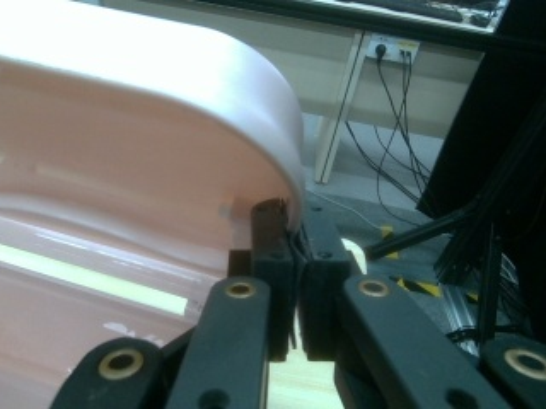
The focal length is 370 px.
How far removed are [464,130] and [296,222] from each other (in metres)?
1.28

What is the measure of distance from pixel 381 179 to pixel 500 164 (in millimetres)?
745

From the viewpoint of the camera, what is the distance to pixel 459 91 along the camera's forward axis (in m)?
1.42

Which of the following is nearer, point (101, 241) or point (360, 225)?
point (101, 241)

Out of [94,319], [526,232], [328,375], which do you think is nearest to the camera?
[94,319]

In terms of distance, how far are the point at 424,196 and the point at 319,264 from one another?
57.19 inches

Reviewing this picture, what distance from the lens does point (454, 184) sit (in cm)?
131.0

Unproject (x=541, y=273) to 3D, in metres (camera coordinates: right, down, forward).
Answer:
(0.802, 0.207, 1.149)

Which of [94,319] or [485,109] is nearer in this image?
[94,319]

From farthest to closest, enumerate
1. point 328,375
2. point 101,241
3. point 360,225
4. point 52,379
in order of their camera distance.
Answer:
point 360,225 → point 328,375 → point 52,379 → point 101,241

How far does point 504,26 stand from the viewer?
1006mm

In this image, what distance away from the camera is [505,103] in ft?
3.64

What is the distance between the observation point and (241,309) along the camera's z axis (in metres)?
0.07

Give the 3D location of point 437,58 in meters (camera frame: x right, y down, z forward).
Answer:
(0.598, -0.532, 1.381)

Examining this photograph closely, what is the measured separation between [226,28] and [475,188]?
1.07 metres

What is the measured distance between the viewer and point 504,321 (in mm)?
1231

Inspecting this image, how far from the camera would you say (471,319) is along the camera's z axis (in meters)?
1.24

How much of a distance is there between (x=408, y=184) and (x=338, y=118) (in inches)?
20.91

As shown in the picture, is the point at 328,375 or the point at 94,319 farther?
the point at 328,375

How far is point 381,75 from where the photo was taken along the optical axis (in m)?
1.45

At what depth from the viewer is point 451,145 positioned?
1252 millimetres

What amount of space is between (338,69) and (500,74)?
22.60 inches

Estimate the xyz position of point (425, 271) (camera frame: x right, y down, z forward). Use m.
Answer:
(0.552, 0.245, 1.377)
